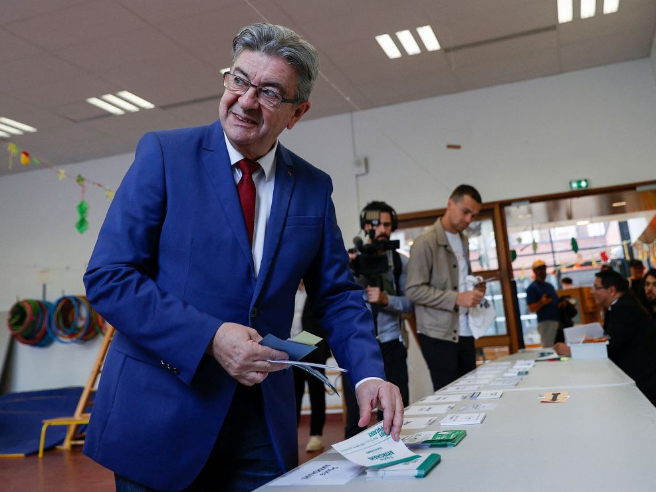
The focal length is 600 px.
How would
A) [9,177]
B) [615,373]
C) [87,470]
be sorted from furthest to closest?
1. [9,177]
2. [87,470]
3. [615,373]

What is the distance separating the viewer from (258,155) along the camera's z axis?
1.23 metres

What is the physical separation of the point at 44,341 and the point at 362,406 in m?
7.00

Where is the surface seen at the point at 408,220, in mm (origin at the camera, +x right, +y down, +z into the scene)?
(819, -261, 6055)

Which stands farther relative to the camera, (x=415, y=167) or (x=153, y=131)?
(x=415, y=167)

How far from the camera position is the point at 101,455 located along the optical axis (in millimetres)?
1041

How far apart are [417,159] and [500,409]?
15.7ft

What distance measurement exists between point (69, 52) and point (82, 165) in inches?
120

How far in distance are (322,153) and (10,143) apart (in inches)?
134

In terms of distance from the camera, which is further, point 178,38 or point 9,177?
point 9,177

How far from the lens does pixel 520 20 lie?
179 inches

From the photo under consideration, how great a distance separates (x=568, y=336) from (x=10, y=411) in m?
5.67

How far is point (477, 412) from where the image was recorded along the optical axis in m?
1.42

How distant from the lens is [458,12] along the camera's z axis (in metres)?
4.35

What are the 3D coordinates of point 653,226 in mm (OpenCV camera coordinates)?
(3870, -234, 7075)

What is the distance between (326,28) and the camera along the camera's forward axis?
4.47 m

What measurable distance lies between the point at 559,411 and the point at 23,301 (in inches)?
277

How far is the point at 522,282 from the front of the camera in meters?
6.27

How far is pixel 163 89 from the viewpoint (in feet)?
17.6

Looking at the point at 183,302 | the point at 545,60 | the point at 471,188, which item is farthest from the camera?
the point at 545,60

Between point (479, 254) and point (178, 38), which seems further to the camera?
point (479, 254)

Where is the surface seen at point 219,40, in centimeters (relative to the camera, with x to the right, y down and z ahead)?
(-82, -155, 451)

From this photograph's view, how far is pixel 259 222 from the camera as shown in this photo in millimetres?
1198
